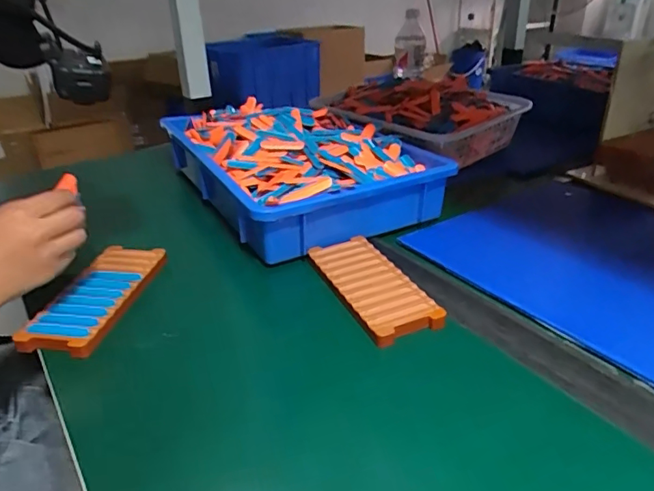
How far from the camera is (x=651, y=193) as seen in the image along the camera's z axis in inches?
30.16

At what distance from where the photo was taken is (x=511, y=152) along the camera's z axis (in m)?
0.95

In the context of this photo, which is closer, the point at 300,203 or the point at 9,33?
the point at 9,33

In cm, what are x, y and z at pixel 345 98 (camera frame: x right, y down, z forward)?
(3.8, -29.9, 103.4)

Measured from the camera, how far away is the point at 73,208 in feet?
1.57

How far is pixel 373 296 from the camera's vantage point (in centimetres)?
51.6

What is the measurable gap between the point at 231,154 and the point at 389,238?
268 mm

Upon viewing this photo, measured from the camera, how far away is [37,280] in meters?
0.46

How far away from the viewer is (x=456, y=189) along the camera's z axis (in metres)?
0.80

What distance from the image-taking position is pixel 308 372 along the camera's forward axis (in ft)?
1.65

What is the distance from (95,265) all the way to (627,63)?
2.592 feet

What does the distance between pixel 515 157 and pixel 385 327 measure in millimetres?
594

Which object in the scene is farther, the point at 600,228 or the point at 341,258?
the point at 600,228

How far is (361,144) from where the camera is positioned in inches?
30.28

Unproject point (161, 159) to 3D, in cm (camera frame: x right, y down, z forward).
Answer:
(-30.1, -15.5, 92.5)

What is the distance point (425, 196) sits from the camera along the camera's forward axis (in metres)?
0.66

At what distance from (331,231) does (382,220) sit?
75 mm

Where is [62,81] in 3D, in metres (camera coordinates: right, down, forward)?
(-0.232, -0.144, 0.447)

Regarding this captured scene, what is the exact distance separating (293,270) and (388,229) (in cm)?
14.3

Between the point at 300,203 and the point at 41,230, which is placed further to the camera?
the point at 300,203

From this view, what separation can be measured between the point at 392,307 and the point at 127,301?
275 millimetres

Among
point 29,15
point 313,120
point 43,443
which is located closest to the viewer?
point 29,15

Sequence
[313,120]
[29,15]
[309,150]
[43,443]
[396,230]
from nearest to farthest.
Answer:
[29,15]
[43,443]
[396,230]
[309,150]
[313,120]
